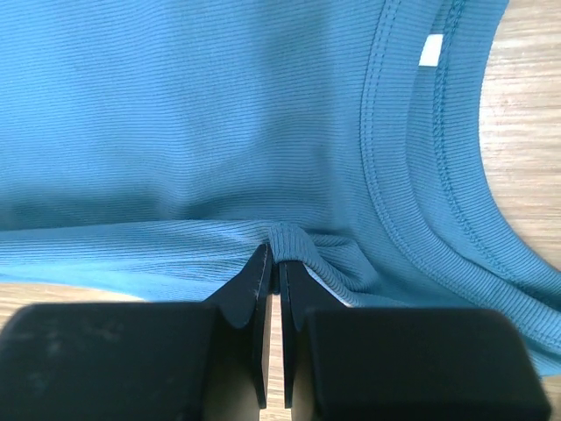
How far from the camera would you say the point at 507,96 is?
135 mm

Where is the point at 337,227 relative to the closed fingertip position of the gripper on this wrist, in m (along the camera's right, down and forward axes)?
(0.031, -0.009, 0.021)

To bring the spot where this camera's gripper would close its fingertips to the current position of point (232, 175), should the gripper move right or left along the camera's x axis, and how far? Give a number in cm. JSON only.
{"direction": "left", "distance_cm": 2.1}

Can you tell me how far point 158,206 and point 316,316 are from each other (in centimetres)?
16.7

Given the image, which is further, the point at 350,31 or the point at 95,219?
the point at 95,219

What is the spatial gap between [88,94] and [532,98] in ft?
0.65

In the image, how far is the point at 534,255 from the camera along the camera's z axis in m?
0.16

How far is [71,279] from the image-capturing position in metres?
0.23

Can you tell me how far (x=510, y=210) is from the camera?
15.7 centimetres

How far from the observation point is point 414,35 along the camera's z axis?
0.13 meters

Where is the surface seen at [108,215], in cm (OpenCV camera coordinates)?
(-10.2, 0.3, 20.1)

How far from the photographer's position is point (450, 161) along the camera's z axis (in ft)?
0.47

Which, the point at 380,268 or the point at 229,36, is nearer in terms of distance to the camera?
the point at 229,36

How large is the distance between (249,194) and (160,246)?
5.3cm

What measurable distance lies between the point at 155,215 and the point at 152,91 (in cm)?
6.9

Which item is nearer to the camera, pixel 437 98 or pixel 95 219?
pixel 437 98

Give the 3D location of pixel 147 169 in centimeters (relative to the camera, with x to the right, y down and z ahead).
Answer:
(-7.1, -2.1, 18.0)

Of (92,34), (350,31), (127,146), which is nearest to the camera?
(350,31)

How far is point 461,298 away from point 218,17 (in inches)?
6.77

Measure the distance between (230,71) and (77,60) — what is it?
0.08m

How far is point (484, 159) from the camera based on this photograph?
14.9cm

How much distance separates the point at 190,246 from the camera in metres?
0.17

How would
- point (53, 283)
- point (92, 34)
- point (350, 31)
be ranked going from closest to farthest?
point (350, 31) → point (92, 34) → point (53, 283)

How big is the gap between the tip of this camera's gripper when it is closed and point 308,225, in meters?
0.03

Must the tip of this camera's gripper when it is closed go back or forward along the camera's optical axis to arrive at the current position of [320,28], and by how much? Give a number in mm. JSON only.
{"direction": "back", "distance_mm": 18}

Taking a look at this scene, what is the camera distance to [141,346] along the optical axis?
32 millimetres

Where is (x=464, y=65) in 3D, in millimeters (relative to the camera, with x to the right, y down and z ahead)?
(70, -55, 130)
